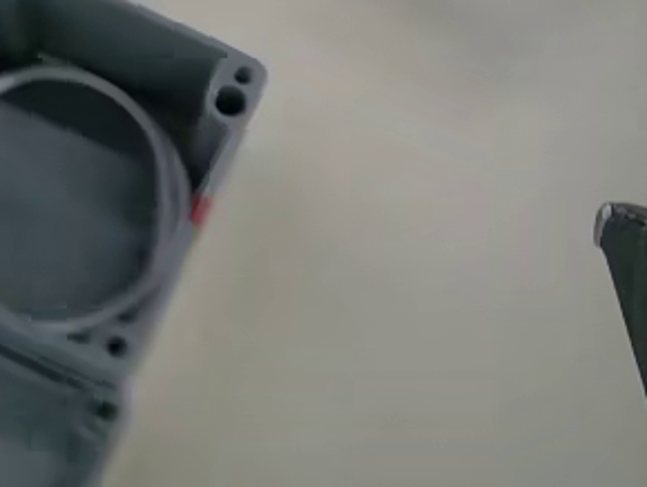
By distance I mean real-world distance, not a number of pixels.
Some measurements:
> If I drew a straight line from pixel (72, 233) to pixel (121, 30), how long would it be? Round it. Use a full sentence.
Between pixel (72, 233) and pixel (121, 30), the distance is 2 in.
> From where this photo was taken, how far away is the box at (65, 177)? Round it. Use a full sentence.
In camera coordinates, the box at (65, 177) has a depth of 8 in.
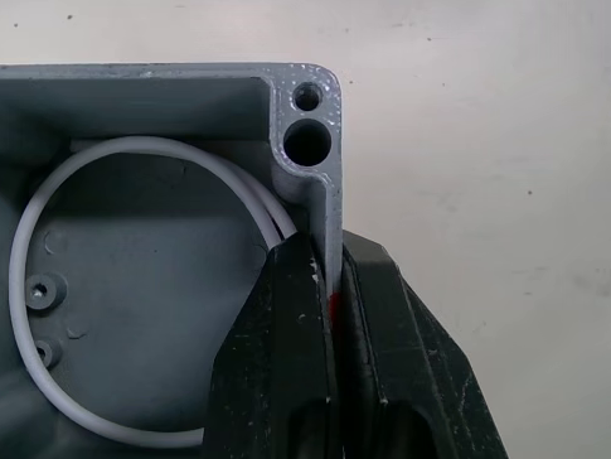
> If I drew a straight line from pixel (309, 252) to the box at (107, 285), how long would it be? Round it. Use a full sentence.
Between pixel (309, 252) and the box at (107, 285), the distance is 2 in.
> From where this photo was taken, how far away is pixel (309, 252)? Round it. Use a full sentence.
In camera coordinates, pixel (309, 252) has a depth of 3 in.
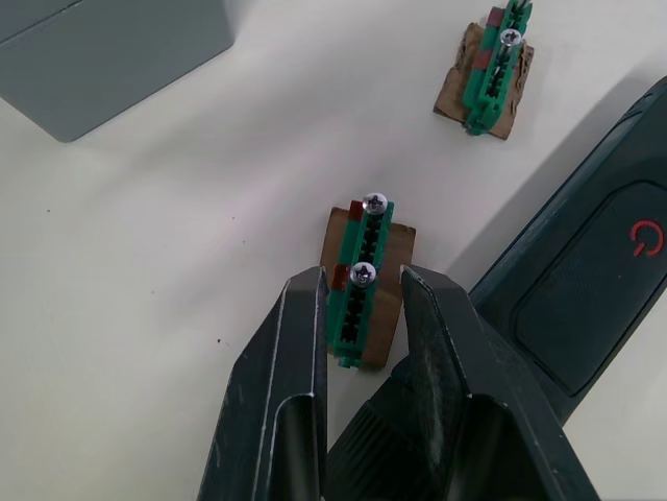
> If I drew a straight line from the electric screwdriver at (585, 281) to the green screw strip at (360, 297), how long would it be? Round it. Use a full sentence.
Between the electric screwdriver at (585, 281) and the green screw strip at (360, 297), the distance is 2 in.
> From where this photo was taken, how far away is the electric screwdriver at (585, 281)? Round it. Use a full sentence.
In camera coordinates, the electric screwdriver at (585, 281) has a depth of 4 in.
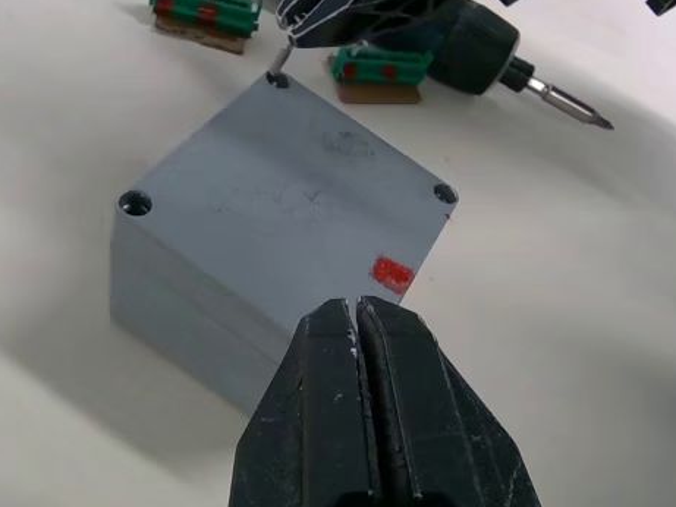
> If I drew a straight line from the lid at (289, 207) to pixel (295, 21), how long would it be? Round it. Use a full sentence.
Between the lid at (289, 207) and pixel (295, 21), the distance is 2 in.
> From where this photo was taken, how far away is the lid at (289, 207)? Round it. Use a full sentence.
In camera coordinates, the lid at (289, 207) has a depth of 6 in.
